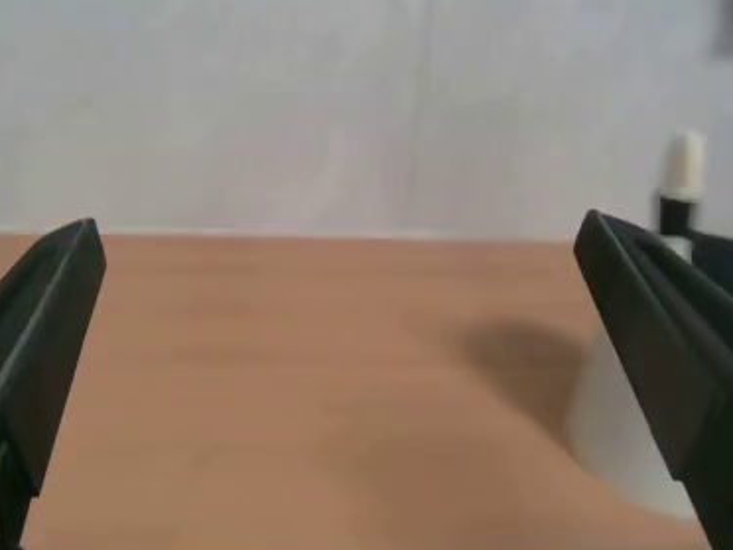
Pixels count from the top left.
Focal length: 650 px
depth from camera for the surface at (469, 245)
Options: 105.6 cm | 203.4 cm
105.6 cm
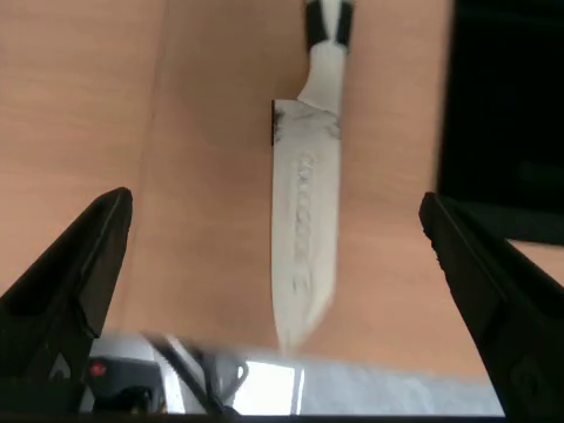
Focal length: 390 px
depth from camera for the surface at (289, 247)
Options: 26.2 cm | 13.1 cm
26.2 cm
